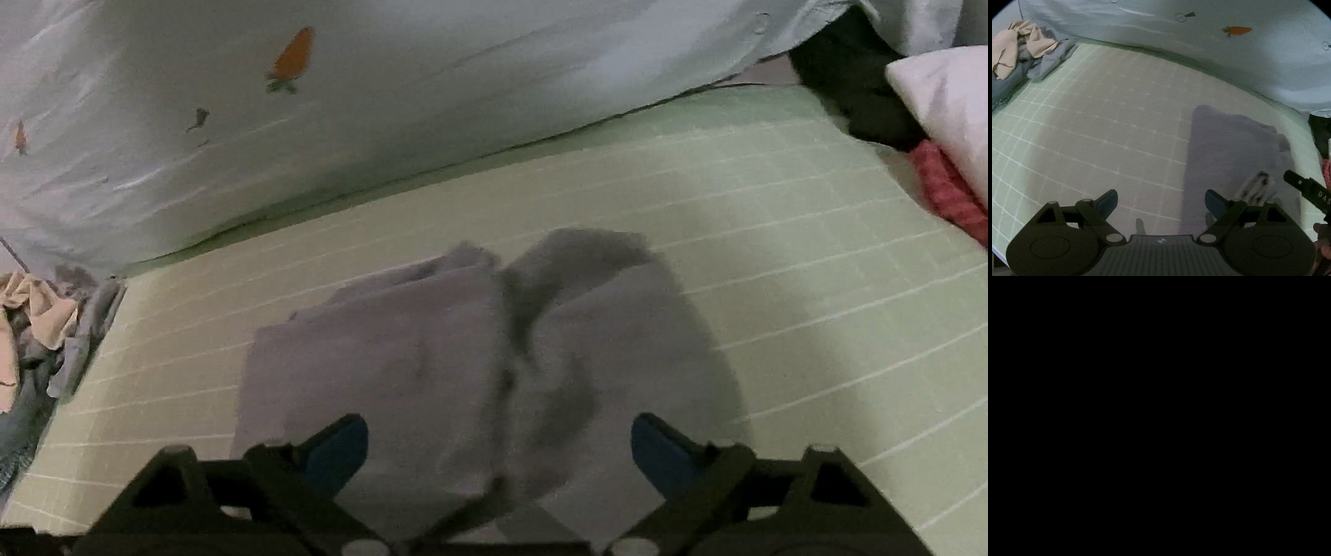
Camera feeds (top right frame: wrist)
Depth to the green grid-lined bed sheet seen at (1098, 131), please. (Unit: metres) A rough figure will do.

0.28 m

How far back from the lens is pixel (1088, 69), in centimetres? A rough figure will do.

36 cm

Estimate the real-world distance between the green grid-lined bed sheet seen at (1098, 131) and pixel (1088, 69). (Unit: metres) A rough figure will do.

0.22 m

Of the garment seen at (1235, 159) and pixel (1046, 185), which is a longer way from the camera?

the garment seen at (1235, 159)

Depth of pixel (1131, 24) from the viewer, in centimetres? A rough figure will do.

35 cm

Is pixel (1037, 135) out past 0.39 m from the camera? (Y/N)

N

